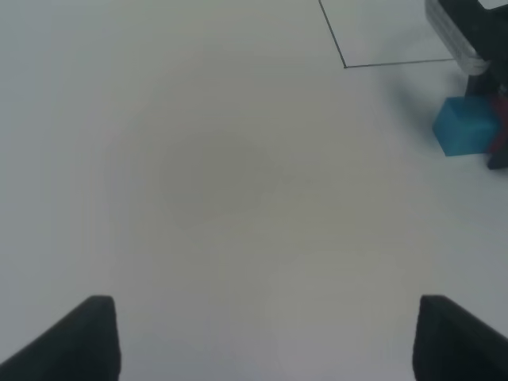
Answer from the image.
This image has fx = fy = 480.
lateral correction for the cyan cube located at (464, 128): right
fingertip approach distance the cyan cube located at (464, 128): 32 centimeters
